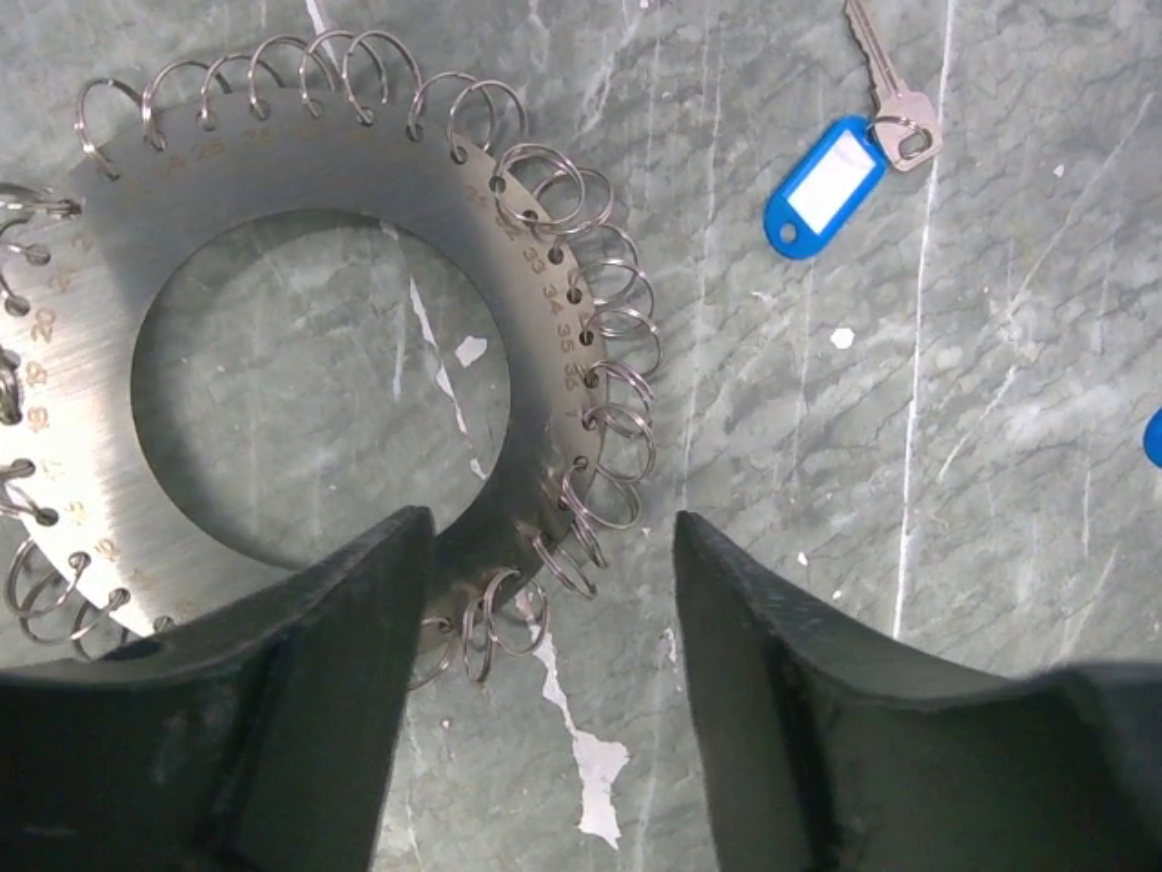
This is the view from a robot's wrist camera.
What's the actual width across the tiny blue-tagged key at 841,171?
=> Roughly 0.9 inches.
